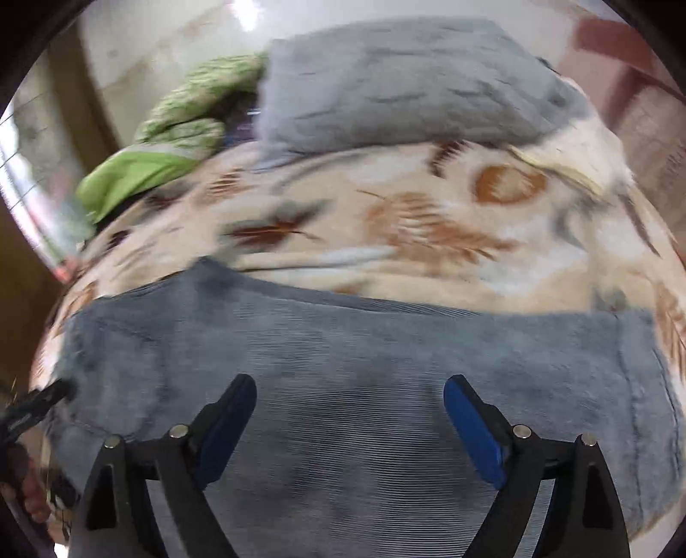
depth at point [129, 231] (centimeters): 42.9
d(point [351, 488], point [129, 231]) (centimeters): 64.4
sensor-to-point [362, 375] distance (centimeters): 14.8
depth at point [553, 326] (centimeters): 13.3
camera proximity point [374, 295] vs point [351, 488]: point [351, 488]
